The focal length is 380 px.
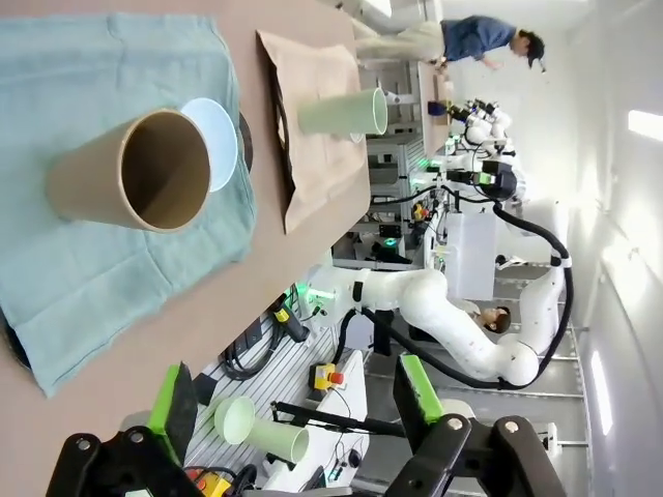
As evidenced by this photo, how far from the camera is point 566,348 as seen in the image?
3587 millimetres

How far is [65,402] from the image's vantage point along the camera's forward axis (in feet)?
1.020

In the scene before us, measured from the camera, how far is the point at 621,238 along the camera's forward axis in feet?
9.618

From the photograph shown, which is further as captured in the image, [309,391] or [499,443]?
[309,391]

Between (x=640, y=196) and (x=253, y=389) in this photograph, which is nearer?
(x=253, y=389)

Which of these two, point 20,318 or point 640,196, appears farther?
point 640,196

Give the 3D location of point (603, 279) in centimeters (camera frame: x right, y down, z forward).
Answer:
(306.3, 24.8, 331.4)

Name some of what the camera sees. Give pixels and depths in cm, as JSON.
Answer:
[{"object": "tan-brown cup", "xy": [130, 171], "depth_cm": 30.2}]

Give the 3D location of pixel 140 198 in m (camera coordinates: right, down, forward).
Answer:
(-0.163, -0.052, 0.306)

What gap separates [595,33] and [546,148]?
1537mm

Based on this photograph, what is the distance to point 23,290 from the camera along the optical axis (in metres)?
0.267

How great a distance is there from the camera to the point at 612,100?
9.335 feet

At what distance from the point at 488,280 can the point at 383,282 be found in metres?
1.780

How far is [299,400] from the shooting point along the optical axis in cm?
112.0

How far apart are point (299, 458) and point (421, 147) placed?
238.4cm

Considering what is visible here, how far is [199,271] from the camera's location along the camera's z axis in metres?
0.467

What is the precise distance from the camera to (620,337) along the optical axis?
2.748m

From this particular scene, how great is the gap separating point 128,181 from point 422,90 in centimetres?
208.8
